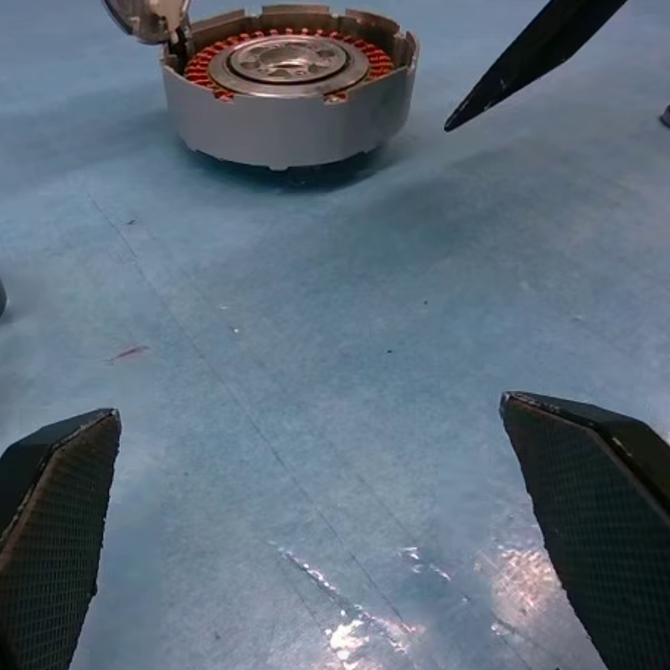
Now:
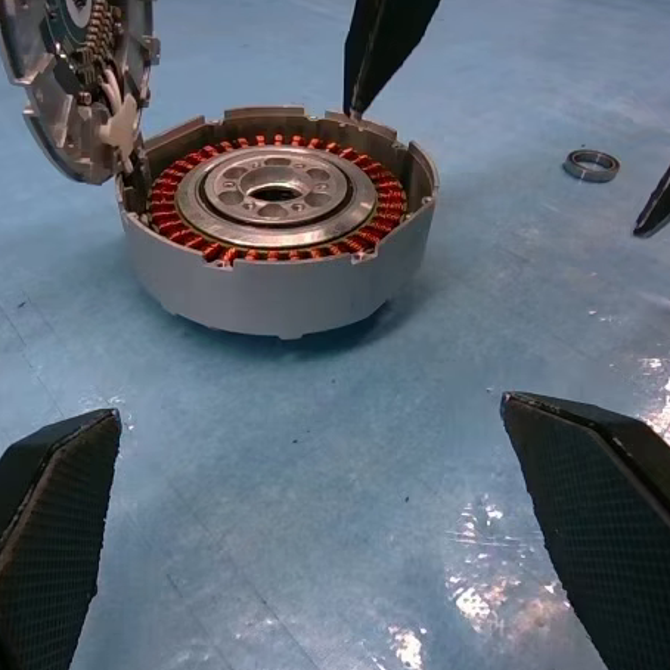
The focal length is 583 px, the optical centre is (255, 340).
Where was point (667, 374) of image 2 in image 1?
out of view
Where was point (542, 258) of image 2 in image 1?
[633, 203]
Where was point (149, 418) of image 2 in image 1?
[252, 323]
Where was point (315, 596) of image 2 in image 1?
[407, 477]
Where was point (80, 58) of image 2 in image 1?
out of view
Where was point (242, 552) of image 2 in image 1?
[341, 437]
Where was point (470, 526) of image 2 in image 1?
hidden
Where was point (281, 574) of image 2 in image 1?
[376, 457]
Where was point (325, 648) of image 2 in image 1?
[417, 519]
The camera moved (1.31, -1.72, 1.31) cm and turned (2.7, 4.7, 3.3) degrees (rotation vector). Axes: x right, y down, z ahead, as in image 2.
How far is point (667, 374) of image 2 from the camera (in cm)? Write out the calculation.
In image 1: out of view, so can't triangulate
Depth by eye ≈ 16.1 cm
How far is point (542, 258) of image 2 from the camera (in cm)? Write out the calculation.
In image 1: (633, 203)
Lens distortion: small
Without the rotation = (633, 203) rotated by (-2.7, -4.7, -3.3) degrees = (558, 218)
Shift in y = 218 - 258 = -40 px
Pixels from centre = 218 - 340 = -122 px
Depth = (focal length · move down - pixels from centre · move ahead) / shift = (583 · (-1.72) - (-122) · 1.31) / (-40) = (-1002.76 - (-159.82)) / (-40) = -842.94 / (-40) = 21.1 cm
